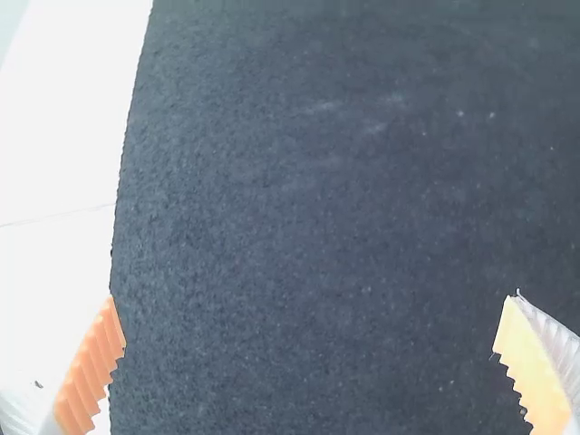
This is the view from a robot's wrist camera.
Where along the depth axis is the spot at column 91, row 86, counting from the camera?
0.468 m
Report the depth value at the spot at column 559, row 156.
0.345 m
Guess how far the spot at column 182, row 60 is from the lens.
0.440 m
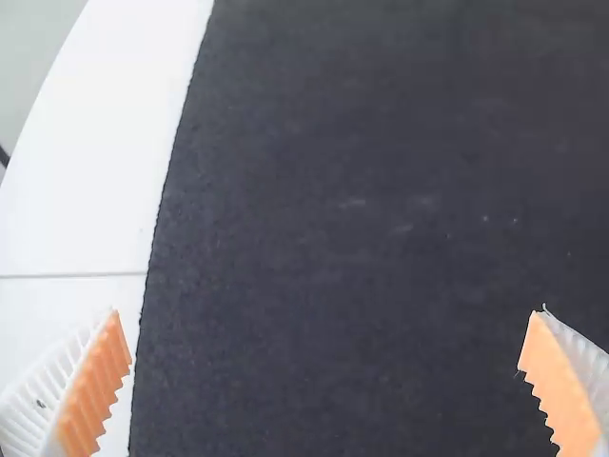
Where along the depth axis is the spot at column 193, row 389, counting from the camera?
0.376 m
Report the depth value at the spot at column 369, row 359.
0.374 m
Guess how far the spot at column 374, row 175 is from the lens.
0.454 m
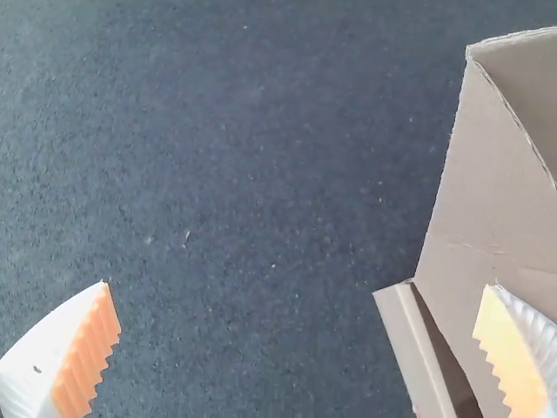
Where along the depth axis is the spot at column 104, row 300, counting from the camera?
0.117 m
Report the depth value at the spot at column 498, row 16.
0.318 m
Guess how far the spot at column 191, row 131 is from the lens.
0.302 m
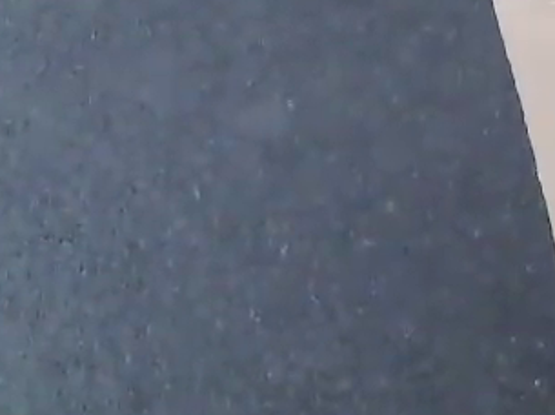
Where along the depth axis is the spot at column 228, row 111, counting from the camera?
0.287 m
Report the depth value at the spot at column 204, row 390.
0.267 m
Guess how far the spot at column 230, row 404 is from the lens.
0.266 m
